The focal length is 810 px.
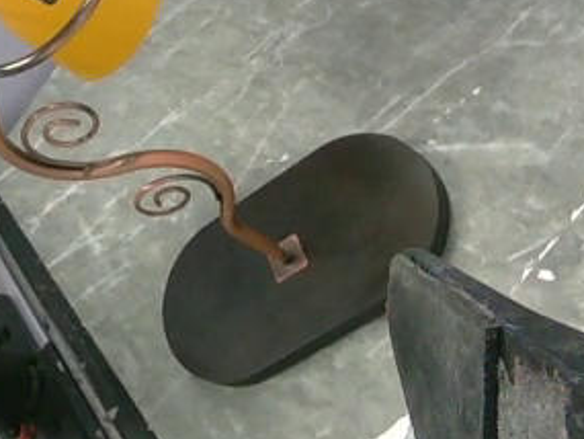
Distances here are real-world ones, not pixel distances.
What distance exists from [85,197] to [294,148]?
216 mm

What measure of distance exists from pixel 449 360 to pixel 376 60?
0.479 metres

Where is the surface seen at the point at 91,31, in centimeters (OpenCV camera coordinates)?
(-11.4, -10.6, 44.1)

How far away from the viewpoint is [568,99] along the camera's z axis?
1.628 ft

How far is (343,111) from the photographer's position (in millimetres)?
580

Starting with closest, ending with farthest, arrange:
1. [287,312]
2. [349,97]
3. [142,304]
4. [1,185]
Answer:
[287,312] < [349,97] < [142,304] < [1,185]

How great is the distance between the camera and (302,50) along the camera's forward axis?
618mm

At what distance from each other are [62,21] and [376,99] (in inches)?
9.19

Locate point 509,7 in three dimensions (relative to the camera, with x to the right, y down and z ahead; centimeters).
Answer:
(13.9, -13.8, 53.5)

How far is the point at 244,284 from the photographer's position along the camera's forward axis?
55.5 cm

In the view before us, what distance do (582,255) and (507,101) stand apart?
0.108 metres

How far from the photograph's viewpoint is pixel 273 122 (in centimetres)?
61.0

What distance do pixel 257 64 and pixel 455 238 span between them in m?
0.227

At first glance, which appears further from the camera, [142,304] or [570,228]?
[142,304]

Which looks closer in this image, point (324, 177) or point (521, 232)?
point (521, 232)

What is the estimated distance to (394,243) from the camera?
1.661 feet

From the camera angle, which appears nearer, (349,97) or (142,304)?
(349,97)

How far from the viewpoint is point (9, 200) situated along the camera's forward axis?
0.760 meters

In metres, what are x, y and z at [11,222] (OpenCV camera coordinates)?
(-0.269, 0.003, 0.748)

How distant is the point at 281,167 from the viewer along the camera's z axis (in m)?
0.594

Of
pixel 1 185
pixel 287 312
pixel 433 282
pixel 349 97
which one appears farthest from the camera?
pixel 1 185

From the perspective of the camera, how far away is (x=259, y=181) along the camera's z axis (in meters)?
0.600

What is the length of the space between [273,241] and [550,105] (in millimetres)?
193
